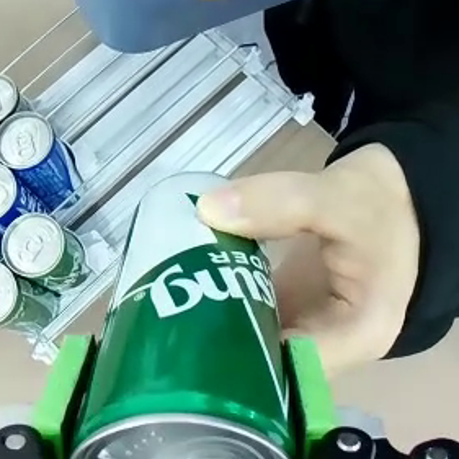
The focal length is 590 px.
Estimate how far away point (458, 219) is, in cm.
22.2
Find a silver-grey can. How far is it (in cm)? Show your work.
Pixel: (41, 249)
Opposite edges: (34, 279), (61, 225)
Size in pixels = √((61 - 34)² + (279 - 225)²) = 60 px
Real size ≈ 4.8 cm
Distance from the camera = focal length × real size / size in pixels = 590 × 4.8 / 60 = 47.2 cm
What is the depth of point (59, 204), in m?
0.578
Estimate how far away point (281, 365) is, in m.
0.131
